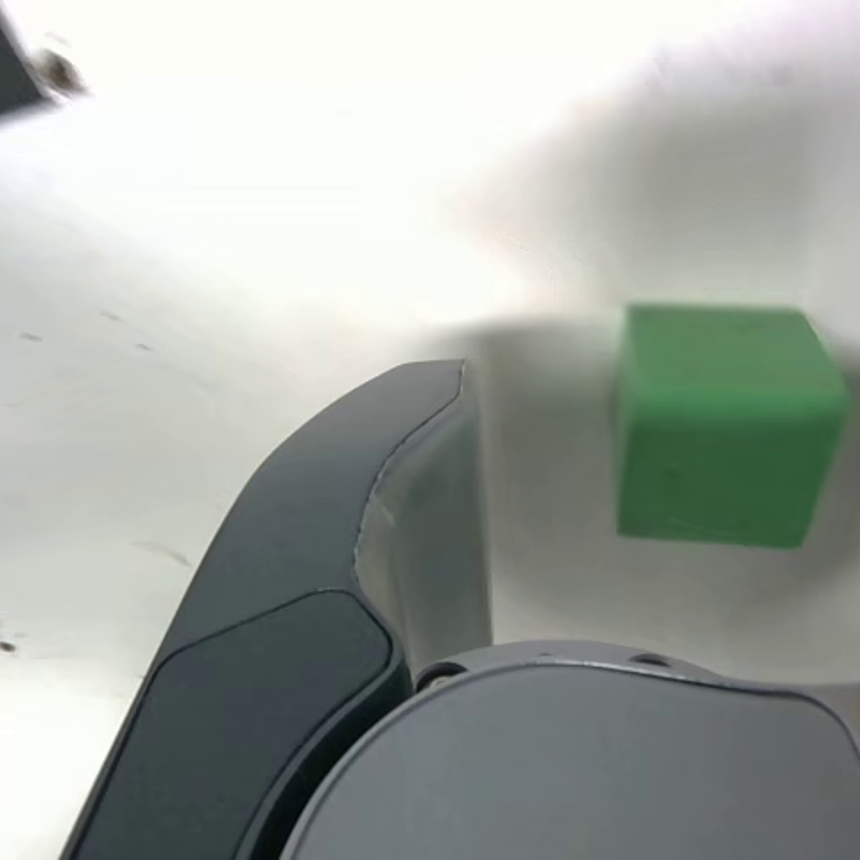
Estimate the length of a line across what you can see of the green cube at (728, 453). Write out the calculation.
True span ~ 5.4 cm
Opposite edges: (723, 542), (737, 306)
Span in pixels = sqrt((737 - 723)**2 + (542 - 306)**2) = 236 px
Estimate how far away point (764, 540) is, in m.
0.15
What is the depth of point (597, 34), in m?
0.14
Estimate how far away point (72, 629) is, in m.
0.27
